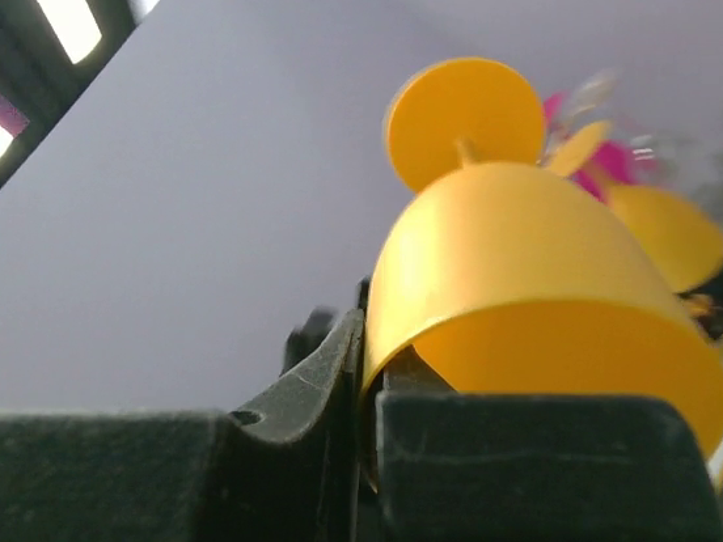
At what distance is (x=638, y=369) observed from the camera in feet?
0.418

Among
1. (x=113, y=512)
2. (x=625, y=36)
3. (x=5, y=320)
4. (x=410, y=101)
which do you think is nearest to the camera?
(x=113, y=512)

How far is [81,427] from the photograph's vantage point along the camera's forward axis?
0.034 m

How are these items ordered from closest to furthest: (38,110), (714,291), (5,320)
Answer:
(714,291), (5,320), (38,110)

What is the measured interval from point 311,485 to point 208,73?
2.882 feet

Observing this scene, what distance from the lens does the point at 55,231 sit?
778mm

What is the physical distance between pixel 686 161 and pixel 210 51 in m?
0.700

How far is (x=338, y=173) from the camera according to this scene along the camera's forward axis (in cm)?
86.0

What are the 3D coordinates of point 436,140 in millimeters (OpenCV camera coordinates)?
(34, -59, 231)

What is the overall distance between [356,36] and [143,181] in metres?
0.426

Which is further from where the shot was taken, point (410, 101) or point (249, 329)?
point (249, 329)

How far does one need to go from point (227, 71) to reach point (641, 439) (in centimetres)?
89.3

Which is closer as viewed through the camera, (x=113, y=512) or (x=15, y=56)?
(x=113, y=512)

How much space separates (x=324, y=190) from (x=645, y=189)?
0.513 m

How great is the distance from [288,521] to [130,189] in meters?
0.849

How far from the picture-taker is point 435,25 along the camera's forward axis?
919mm

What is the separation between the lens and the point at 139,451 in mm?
33

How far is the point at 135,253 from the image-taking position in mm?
798

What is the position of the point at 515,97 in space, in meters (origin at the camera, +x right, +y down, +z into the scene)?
(0.068, -0.076, 0.221)

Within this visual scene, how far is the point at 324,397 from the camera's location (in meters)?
0.083

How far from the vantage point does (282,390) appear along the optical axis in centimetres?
8.8

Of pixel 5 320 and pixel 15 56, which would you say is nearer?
pixel 5 320

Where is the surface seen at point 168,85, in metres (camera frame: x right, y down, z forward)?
(-0.300, -0.289, 0.811)
